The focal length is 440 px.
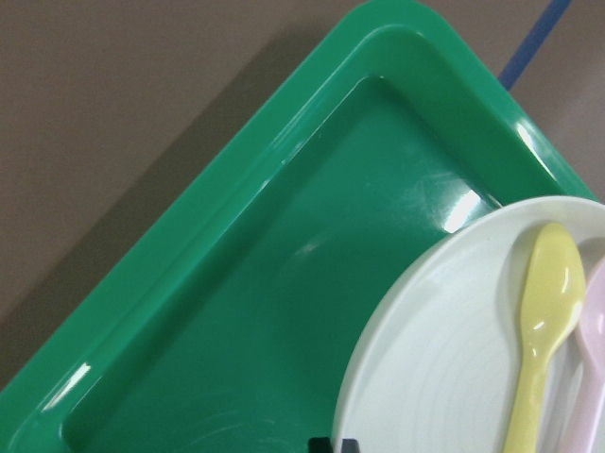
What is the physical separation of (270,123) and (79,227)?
0.296ft

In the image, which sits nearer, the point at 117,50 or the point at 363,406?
the point at 363,406

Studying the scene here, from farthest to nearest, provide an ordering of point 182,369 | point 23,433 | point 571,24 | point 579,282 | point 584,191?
point 571,24 > point 584,191 > point 182,369 > point 579,282 > point 23,433

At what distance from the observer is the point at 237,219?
200mm

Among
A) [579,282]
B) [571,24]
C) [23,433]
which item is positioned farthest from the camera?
[571,24]

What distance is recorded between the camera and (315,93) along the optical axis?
0.594ft

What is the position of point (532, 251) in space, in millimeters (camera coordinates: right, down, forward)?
(90, 9, 173)

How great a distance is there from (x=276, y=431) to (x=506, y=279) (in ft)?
0.403

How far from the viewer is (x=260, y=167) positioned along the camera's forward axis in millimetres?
176

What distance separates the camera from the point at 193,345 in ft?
0.635

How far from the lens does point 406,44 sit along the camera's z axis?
0.653ft

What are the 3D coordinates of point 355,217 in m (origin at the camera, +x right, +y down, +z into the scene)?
(0.026, -0.006, 0.217)

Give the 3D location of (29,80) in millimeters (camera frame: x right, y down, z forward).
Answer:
(-110, -60, 177)

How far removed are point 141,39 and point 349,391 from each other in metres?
0.167

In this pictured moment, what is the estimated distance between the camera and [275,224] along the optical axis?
0.205 meters

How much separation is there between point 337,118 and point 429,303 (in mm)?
102

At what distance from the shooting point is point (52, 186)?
179mm

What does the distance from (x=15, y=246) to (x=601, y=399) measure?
0.248 meters

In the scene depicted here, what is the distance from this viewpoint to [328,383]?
212 mm

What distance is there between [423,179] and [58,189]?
170mm

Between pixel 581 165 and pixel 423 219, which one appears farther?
pixel 581 165

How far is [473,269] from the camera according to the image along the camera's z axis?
0.546 ft

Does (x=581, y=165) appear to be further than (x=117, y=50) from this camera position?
Yes
